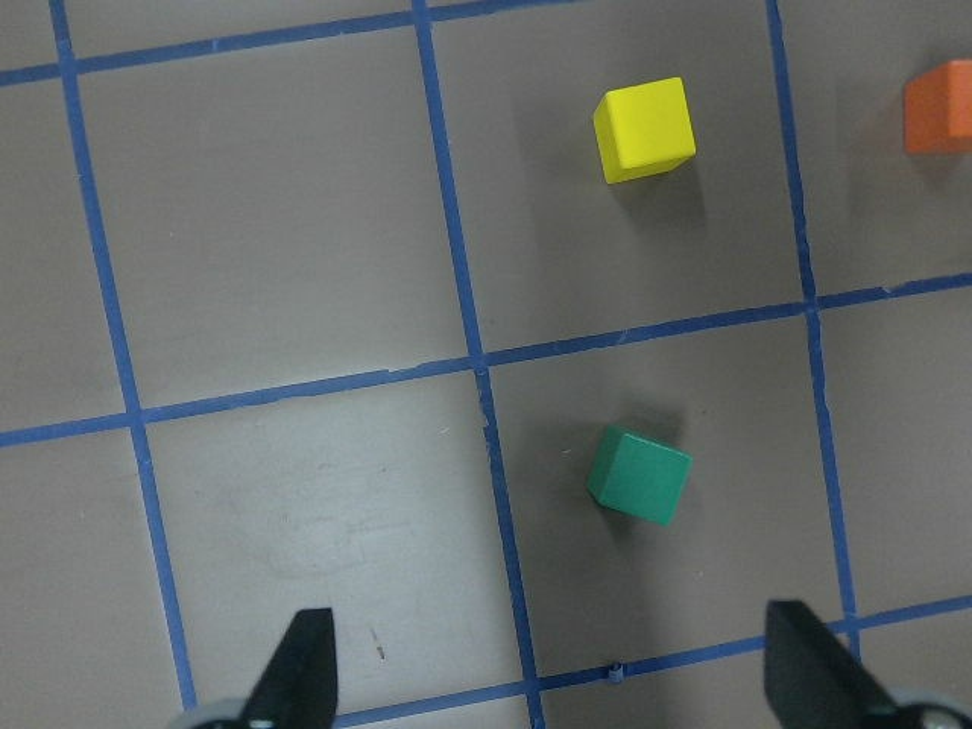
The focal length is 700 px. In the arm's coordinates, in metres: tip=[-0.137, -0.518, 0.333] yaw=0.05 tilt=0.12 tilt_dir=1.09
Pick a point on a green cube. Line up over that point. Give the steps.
Green cube: at (640, 474)
Where the gripper would land: (483, 444)
Offset right in the image ≈ 0.097 m
Offset up in the image ≈ -0.016 m
Image right, in the arm's axes = (cos(yaw), sin(yaw)) = (cos(0.05), sin(0.05)) = (0.999, 0.050)
Image up, in the arm's axes = (-sin(yaw), cos(yaw)) = (-0.050, 0.999)
Move = offset right × image right + offset up × image up = 0.097 × (0.999, 0.050) + (-0.016) × (-0.050, 0.999) = (0.098, -0.011) m
Target = tip + move = (-0.137, -0.518) + (0.098, -0.011) = (-0.039, -0.529) m
Length of the move = √(0.098² + (-0.011)²) = 0.099 m
Lined up already (within 0.02 m)? 0.099 ≥ 0.02, so no
